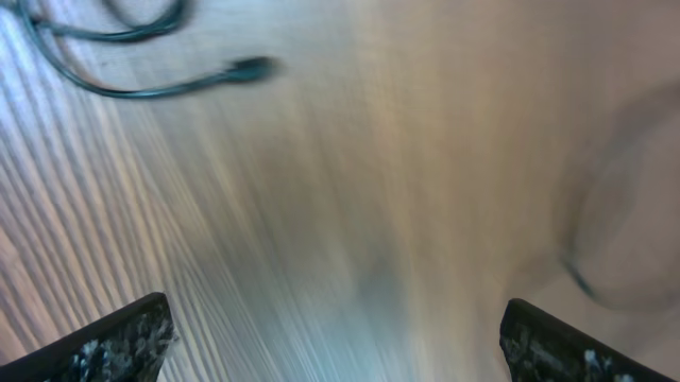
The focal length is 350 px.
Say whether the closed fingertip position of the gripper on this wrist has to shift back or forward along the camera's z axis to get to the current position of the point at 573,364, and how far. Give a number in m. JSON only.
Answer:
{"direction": "back", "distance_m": 0.027}

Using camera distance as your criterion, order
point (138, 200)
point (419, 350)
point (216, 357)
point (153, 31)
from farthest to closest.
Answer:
point (419, 350) → point (216, 357) → point (138, 200) → point (153, 31)

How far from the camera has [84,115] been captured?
6.22 inches

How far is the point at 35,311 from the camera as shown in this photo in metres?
0.182

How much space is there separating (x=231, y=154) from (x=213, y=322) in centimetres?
10.2

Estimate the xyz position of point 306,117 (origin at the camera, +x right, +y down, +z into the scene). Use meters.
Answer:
(-0.017, -0.038, 0.176)

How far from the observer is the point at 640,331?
10.68 inches

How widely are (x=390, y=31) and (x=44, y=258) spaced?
8.28 inches

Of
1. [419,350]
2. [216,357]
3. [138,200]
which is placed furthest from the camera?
[419,350]

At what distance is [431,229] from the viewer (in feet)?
0.686

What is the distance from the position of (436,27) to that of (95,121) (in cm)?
17.1

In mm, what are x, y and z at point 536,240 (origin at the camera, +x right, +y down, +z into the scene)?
(129, 32, 226)

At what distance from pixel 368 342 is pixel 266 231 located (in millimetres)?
104

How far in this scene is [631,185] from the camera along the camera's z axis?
0.226 metres

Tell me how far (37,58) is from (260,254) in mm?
135

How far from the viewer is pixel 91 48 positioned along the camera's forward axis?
0.494ft

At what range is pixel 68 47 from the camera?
0.149 metres

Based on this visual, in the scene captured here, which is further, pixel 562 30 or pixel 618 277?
pixel 618 277

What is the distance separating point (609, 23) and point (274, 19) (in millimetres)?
183

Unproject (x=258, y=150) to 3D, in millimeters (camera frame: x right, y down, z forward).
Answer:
(-42, -22, 177)

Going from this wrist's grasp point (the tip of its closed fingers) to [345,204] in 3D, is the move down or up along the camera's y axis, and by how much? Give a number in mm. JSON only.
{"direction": "up", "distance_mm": 27}

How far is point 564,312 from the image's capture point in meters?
0.250

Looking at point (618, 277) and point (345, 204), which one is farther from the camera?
point (618, 277)

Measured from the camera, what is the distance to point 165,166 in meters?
0.171

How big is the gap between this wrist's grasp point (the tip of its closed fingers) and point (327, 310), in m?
0.125

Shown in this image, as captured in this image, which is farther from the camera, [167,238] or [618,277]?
[618,277]

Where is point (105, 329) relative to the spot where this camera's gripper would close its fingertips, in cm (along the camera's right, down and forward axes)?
(-4.7, -0.5, -2.5)
